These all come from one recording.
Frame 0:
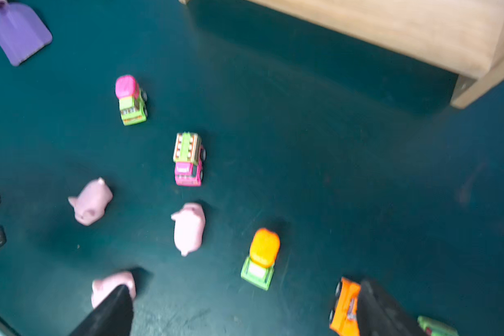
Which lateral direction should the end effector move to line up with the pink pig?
left

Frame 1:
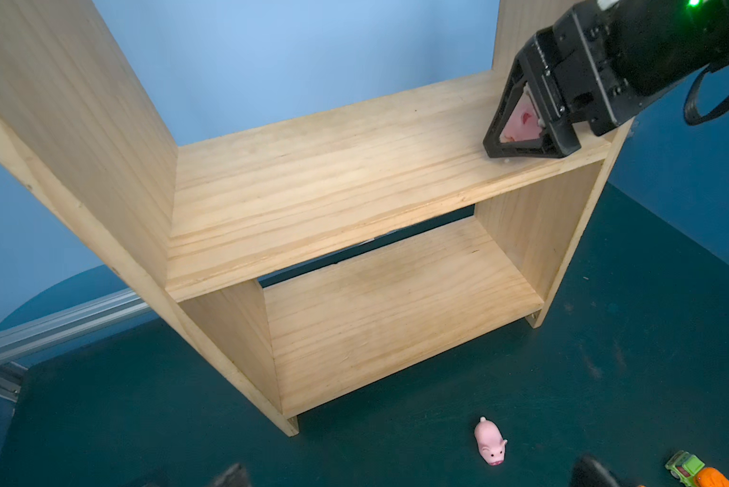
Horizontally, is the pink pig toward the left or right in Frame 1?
right

